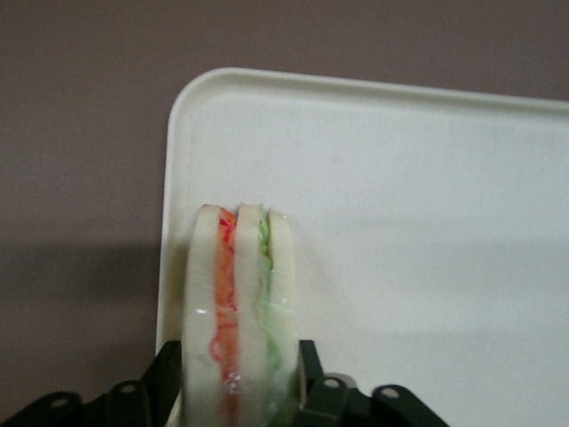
- Give me the depth of the spot at pixel (502,135). I need it in cm. A rough figure will do.
- approximately 21 centimetres
- Point to the sandwich, then give the depth in cm.
- (237,311), 14 centimetres
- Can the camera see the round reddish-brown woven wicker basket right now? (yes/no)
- no
- I want to know how far the spot at pixel (183,186) is from the camera. I need it in cm. A rough figure will do.
- approximately 19 centimetres
